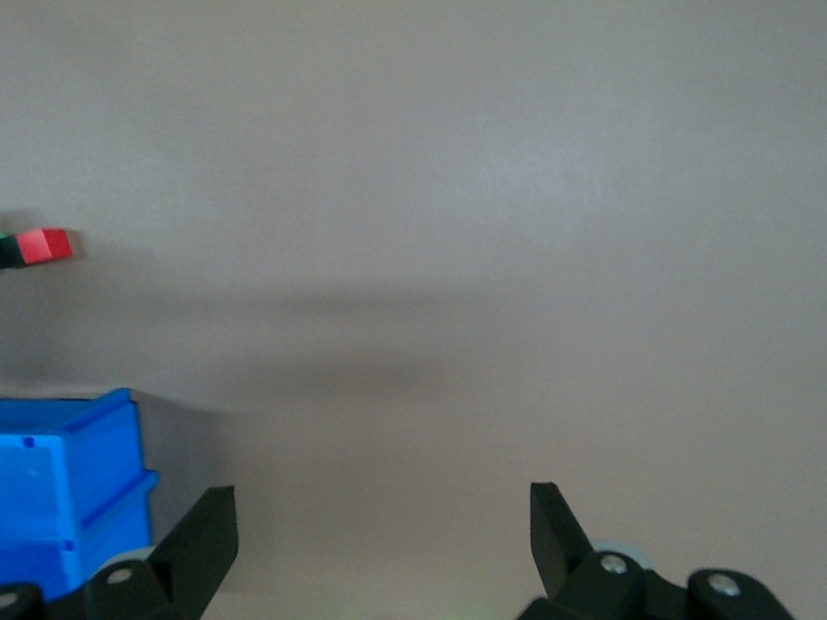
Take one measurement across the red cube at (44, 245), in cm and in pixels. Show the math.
Real size: about 3.5 cm
Edge pixels: (41, 229), (47, 259)
Size in pixels = sqrt((47 - 41)^2 + (259 - 229)^2) = 31 px
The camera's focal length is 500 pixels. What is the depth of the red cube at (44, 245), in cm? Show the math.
Distance = focal length * real size / size in pixels = 500 * 3.5 / 31 = 56.5 cm
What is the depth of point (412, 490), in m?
0.64
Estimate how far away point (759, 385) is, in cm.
57.7
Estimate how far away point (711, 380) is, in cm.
58.1
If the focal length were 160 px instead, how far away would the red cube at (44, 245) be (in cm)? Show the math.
Distance = focal length * real size / size in pixels = 160 * 3.5 / 31 = 18.1 cm
